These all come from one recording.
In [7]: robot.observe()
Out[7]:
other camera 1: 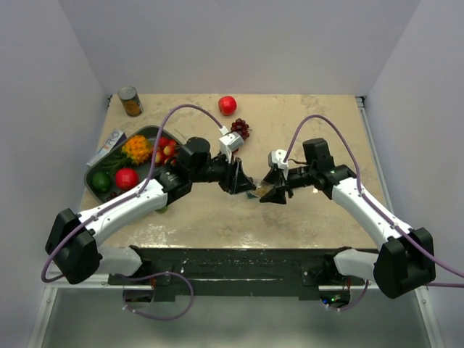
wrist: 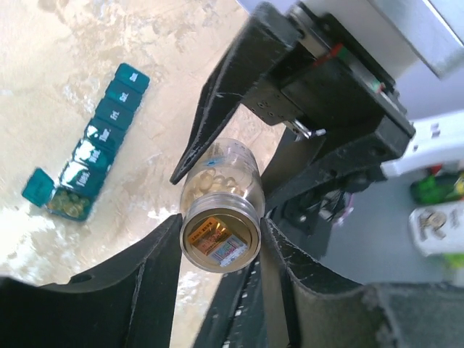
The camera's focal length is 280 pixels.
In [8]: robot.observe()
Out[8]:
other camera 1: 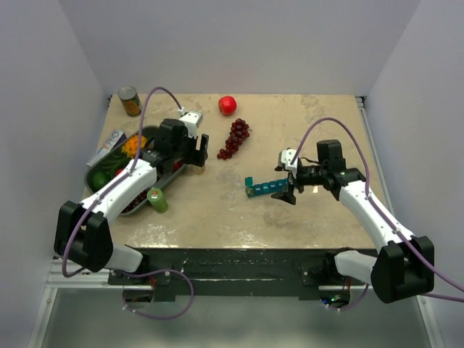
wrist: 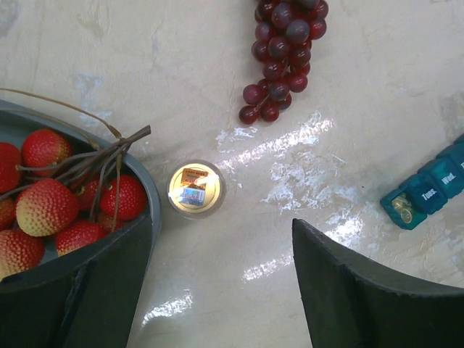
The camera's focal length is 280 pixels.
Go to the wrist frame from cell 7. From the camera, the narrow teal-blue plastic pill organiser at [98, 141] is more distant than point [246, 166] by 14.0 centimetres.
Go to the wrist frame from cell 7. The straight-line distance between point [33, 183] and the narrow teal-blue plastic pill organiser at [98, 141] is 8.4 centimetres.
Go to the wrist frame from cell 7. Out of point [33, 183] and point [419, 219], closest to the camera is point [33, 183].
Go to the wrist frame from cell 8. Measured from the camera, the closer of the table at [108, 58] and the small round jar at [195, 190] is the small round jar.
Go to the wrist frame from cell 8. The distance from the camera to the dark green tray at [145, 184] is 23.0 centimetres.
